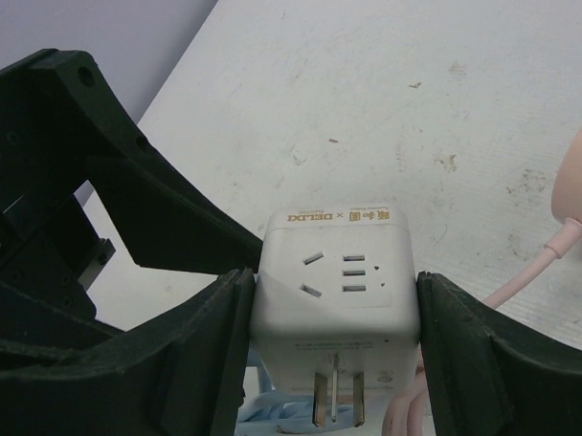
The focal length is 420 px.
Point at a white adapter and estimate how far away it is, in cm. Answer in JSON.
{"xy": [335, 306], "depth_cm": 13.3}
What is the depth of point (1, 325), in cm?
10.5
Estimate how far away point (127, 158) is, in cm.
16.5
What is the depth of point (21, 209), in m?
0.146
